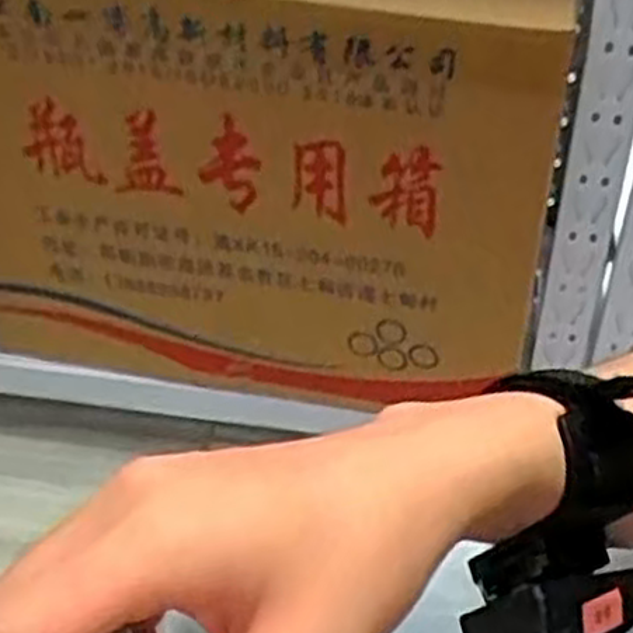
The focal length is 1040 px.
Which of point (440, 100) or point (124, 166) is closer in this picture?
point (440, 100)

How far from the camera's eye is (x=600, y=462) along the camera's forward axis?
1.048ft

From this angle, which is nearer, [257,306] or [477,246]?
[477,246]

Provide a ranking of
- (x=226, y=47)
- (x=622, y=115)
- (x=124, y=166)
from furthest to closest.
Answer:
(x=124, y=166)
(x=226, y=47)
(x=622, y=115)

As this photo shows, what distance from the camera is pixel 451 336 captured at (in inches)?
41.56

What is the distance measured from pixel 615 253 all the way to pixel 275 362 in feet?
1.285

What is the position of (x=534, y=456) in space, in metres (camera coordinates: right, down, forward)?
(0.065, 0.042, 0.303)

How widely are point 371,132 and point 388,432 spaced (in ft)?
2.108

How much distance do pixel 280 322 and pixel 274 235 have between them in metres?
0.093

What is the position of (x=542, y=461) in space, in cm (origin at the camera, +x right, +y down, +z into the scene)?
(6.7, 4.3, 30.4)

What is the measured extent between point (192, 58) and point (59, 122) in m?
0.179

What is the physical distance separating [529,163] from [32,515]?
746 millimetres

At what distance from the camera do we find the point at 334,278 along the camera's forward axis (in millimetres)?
1042

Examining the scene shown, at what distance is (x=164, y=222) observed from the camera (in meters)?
1.102

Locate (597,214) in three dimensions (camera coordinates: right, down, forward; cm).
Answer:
(24.8, -9.0, 91.4)

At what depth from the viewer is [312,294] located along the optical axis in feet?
3.498

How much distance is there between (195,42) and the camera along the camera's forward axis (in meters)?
0.932

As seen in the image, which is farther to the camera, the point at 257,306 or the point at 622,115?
the point at 257,306

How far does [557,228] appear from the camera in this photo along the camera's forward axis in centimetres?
93.8

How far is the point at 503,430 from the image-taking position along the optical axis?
310 millimetres

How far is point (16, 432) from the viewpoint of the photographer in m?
1.362

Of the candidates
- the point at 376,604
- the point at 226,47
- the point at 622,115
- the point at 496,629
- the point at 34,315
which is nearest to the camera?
the point at 376,604

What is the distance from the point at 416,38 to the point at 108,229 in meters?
0.450
